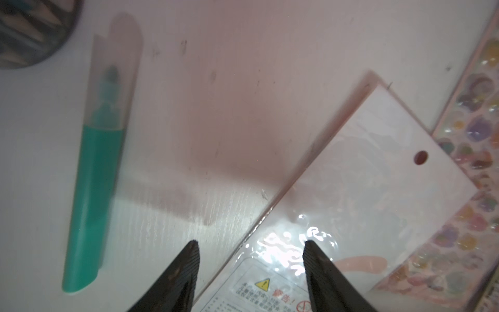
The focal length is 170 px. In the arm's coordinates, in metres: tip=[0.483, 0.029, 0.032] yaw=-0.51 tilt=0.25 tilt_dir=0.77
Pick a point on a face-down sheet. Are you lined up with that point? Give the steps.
Face-down sheet: at (365, 175)
Where the gripper would land: (247, 229)
Gap right in the image ≈ 0.071 m
Gap up in the image ≈ 0.034 m
Image right, in the arm's axes = (cos(yaw), sin(yaw)) = (cos(-0.51), sin(-0.51)) = (0.873, -0.488)
Image up, in the arm's axes = (-sin(yaw), cos(yaw)) = (0.488, 0.873)
Move = gap right × image right + gap up × image up = 0.071 × (0.873, -0.488) + 0.034 × (0.488, 0.873) = (0.079, -0.005) m
New position = tip + move = (0.483, 0.029) + (0.079, -0.005) = (0.562, 0.024) m
Distance to move = √(0.079² + (-0.005)²) = 0.079 m
Lined up (within 0.02 m)? 0.079 ≥ 0.02, so no
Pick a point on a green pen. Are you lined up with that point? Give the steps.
Green pen: at (91, 189)
Where the gripper would land: (247, 229)
Gap right in the image ≈ -0.081 m
Gap up in the image ≈ 0.034 m
Image right, in the arm's axes = (cos(yaw), sin(yaw)) = (cos(-0.51), sin(-0.51)) = (0.873, -0.488)
Image up, in the arm's axes = (-sin(yaw), cos(yaw)) = (0.488, 0.873)
Move = gap right × image right + gap up × image up = -0.081 × (0.873, -0.488) + 0.034 × (0.488, 0.873) = (-0.054, 0.069) m
New position = tip + move = (0.483, 0.029) + (-0.054, 0.069) = (0.429, 0.098) m
Distance to move = √((-0.054)² + 0.069²) = 0.088 m
Lined up (within 0.02 m)? 0.088 ≥ 0.02, so no
